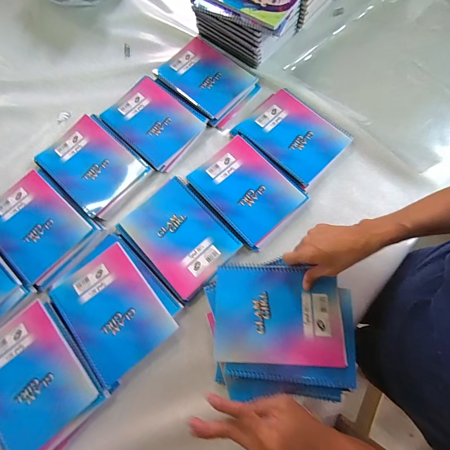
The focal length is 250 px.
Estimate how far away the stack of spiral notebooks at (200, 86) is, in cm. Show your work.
Edges: (176, 53), (237, 104)
Actual span ≈ 18.8 cm
Span in the image = √((237 - 176)² + (104 - 53)²) = 80 px
Depth = focal length · actual span / span in the image = 250 · 18.8 / 80 = 58.8 cm
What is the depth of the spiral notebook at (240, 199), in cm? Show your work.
Edges: (213, 155), (282, 226)
Actual span ≈ 19.8 cm
Span in the image = √((282 - 213)² + (226 - 155)²) = 99 px
Depth = focal length · actual span / span in the image = 250 · 19.8 / 99 = 50.0 cm
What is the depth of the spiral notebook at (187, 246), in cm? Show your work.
Edges: (139, 205), (211, 278)
Actual span ≈ 19.7 cm
Span in the image = √((211 - 139)² + (278 - 205)²) = 103 px
Depth = focal length · actual span / span in the image = 250 · 19.7 / 103 = 47.8 cm
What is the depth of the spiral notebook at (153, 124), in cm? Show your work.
Edges: (124, 95), (185, 151)
Actual span ≈ 18.6 cm
Span in the image = √((185 - 124)² + (151 - 95)²) = 83 px
Depth = focal length · actual span / span in the image = 250 · 18.6 / 83 = 56.0 cm
